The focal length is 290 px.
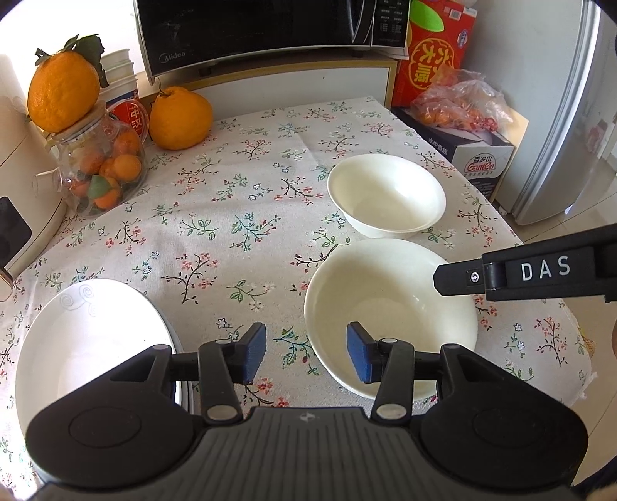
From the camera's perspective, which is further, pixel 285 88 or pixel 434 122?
pixel 434 122

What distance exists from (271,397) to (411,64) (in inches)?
30.08

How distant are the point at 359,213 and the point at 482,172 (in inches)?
22.36

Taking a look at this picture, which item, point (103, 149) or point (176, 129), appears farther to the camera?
point (176, 129)

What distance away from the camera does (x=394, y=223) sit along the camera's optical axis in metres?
0.284

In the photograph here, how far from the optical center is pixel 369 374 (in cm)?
9.6

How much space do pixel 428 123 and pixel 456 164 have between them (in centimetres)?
12.5

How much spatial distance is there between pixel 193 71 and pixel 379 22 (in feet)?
1.140

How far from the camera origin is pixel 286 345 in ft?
0.689

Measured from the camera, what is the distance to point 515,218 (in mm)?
684

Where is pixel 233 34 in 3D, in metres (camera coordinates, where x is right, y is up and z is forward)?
(-0.108, 0.338, 0.315)

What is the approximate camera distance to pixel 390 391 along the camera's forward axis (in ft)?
0.221

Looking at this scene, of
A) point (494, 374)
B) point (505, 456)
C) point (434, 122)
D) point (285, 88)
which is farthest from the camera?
point (434, 122)

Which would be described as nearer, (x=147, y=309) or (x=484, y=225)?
(x=147, y=309)

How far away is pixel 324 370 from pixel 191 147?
1.200ft

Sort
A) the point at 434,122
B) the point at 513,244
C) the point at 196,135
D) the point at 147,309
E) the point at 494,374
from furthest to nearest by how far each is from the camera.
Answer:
the point at 434,122 > the point at 196,135 > the point at 513,244 > the point at 147,309 > the point at 494,374

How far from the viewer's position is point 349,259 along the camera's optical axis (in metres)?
0.190

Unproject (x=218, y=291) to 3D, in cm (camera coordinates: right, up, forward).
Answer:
(-7.5, -2.6, 23.8)

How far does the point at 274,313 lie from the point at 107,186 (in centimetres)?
26.3

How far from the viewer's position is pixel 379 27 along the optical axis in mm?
358

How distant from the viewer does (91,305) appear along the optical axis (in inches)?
7.29

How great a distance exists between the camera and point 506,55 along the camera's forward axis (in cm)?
47.3

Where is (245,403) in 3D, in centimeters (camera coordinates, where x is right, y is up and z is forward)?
(-4.3, -10.0, 18.2)
